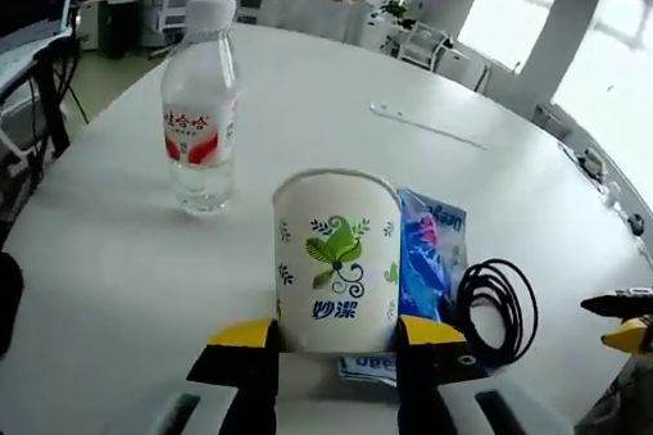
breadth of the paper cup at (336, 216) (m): 0.051
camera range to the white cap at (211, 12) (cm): 11.6
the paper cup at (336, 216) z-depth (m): 0.100
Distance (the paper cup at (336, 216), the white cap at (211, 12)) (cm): 13.8
